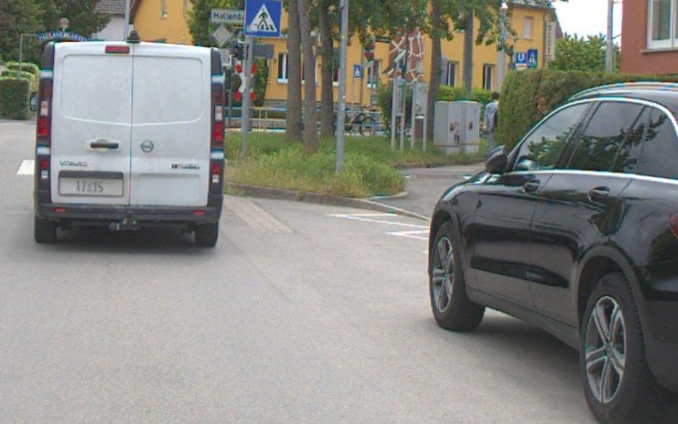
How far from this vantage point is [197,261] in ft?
42.3

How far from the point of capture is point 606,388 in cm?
711

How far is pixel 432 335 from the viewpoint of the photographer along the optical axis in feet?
30.9

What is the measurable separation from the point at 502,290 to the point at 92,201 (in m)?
4.42

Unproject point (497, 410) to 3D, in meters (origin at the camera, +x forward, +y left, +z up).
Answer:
(7.28, -0.78, -0.94)

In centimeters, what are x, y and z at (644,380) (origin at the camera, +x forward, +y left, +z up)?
(690, -142, -74)

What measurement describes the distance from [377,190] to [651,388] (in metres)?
13.8

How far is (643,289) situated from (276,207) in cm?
1250

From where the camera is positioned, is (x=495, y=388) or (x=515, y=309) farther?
(x=515, y=309)

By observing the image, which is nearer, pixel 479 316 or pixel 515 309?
pixel 515 309

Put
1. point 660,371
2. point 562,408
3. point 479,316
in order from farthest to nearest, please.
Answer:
point 479,316, point 562,408, point 660,371

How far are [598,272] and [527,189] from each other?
127 centimetres

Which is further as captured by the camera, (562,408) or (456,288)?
(456,288)

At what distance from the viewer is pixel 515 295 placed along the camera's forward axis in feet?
32.8

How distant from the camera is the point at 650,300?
679 cm

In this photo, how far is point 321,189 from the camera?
20506 millimetres

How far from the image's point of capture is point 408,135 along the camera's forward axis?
3854 centimetres

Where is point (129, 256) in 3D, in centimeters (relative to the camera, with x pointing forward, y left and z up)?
(1306, 194, -40)

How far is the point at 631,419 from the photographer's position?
277 inches

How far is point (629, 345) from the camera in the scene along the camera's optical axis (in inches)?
282

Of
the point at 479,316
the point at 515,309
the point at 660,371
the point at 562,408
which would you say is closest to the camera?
the point at 660,371

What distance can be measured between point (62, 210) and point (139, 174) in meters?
0.78

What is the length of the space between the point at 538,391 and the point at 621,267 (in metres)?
0.86
